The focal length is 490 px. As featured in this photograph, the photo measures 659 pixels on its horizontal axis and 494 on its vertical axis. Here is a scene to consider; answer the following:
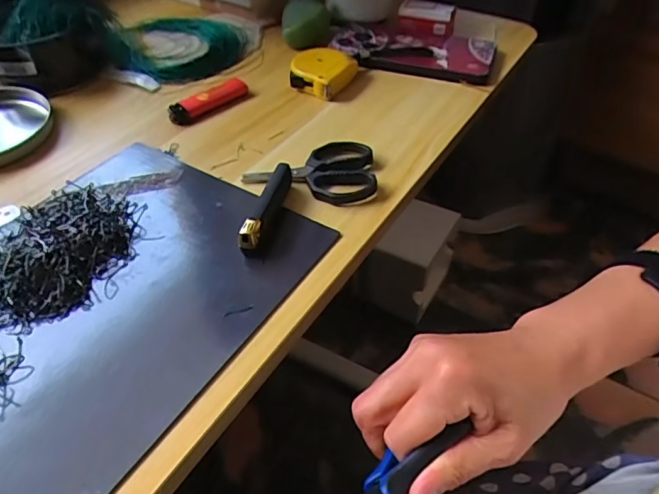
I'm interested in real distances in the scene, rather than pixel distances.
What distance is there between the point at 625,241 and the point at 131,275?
1416mm

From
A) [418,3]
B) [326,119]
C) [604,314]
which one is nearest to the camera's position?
[604,314]

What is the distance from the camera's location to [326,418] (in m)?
1.10

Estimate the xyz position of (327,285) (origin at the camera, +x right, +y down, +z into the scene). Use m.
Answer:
(-0.001, 0.024, 0.305)

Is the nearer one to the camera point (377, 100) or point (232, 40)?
point (377, 100)

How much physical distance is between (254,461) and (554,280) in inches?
36.49

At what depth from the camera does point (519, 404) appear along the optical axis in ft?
0.85

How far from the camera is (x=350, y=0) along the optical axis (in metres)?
0.56

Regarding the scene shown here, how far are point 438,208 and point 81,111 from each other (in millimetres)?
924

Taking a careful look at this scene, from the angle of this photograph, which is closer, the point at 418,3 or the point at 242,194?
the point at 242,194

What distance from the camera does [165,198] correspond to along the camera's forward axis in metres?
0.36

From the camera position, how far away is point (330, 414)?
1.10 meters

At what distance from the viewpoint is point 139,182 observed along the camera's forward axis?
1.226ft

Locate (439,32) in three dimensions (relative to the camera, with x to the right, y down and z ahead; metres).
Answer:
(0.119, -0.232, 0.534)

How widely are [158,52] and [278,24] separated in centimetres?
13.6

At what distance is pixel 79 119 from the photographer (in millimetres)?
441

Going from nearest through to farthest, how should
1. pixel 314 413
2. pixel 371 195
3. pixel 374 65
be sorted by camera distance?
1. pixel 371 195
2. pixel 374 65
3. pixel 314 413

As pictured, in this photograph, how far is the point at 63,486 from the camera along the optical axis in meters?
0.22

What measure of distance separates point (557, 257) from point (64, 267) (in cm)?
137.6

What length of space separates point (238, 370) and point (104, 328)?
86mm

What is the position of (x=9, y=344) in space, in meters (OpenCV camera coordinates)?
(-0.178, 0.054, 0.276)

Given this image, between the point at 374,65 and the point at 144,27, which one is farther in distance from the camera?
the point at 144,27

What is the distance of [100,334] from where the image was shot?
0.28 m
